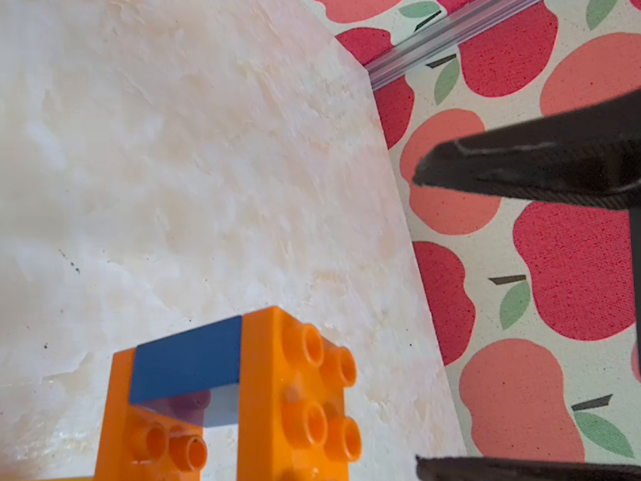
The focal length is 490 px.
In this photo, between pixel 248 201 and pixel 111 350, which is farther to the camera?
pixel 248 201

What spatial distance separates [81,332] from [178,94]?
0.627 ft

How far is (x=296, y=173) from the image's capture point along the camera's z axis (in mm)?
478

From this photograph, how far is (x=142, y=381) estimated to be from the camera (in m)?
0.10

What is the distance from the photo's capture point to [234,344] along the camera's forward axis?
3.76 inches

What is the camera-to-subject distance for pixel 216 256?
322 millimetres

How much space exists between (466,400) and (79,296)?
2.187 feet

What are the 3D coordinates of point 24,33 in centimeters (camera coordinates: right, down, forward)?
(-15.3, -10.1, 23.0)

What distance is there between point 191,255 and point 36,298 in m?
0.12

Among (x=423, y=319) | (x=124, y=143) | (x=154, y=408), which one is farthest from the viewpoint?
(x=423, y=319)

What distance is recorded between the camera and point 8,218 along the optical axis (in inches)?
7.54

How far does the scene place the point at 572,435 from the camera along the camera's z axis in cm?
70.5

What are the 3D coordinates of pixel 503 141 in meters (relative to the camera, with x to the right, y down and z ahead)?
(0.032, -0.017, 0.099)

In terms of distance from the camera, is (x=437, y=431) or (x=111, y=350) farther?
(x=437, y=431)

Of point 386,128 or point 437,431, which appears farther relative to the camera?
point 386,128

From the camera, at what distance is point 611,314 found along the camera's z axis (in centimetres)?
70.8

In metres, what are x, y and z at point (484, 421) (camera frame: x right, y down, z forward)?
(0.224, 0.245, 0.750)

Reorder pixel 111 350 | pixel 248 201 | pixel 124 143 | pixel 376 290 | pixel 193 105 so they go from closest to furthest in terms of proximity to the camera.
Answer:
pixel 111 350, pixel 124 143, pixel 193 105, pixel 248 201, pixel 376 290

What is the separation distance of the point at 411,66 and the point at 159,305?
718mm

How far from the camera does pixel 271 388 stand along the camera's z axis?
88 mm

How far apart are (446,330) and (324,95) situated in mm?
390

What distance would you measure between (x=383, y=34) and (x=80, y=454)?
76.5 cm

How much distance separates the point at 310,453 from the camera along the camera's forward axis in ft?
0.30
